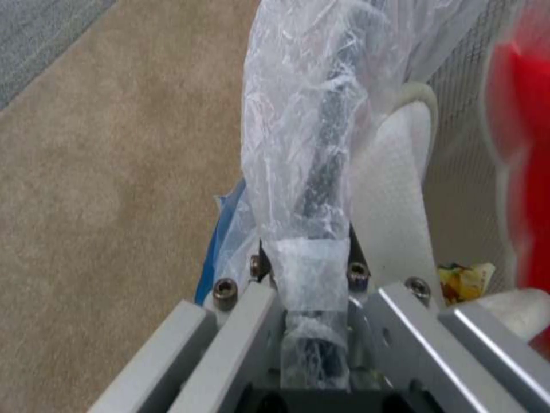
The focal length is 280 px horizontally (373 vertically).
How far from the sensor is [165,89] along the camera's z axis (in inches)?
22.78

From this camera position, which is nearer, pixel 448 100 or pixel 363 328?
pixel 363 328

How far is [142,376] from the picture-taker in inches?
2.52

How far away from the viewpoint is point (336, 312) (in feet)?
0.30

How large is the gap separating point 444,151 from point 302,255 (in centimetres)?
17.6

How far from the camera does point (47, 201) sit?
0.43 meters

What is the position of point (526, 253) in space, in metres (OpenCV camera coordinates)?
(0.183, 0.026, 0.204)

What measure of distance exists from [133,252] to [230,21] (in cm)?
52.9

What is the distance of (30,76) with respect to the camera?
50.9cm

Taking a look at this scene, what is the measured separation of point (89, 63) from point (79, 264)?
32.4 cm

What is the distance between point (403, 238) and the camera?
0.499 ft

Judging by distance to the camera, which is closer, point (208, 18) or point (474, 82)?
point (474, 82)

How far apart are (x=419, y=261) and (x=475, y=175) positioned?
10.6 centimetres

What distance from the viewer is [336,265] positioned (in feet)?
0.31

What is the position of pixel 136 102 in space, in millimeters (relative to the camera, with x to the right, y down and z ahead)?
(-268, -150, 543)

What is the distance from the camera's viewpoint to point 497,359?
0.07m

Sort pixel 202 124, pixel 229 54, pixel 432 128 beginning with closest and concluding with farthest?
pixel 432 128 < pixel 202 124 < pixel 229 54

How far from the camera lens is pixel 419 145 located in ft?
0.54

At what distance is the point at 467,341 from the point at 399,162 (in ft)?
0.29

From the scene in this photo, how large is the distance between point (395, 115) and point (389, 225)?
0.04 m

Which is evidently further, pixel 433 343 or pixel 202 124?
pixel 202 124

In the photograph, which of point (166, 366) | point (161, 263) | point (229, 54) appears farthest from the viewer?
point (229, 54)

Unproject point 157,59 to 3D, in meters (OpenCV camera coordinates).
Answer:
(-0.255, -0.236, 0.608)
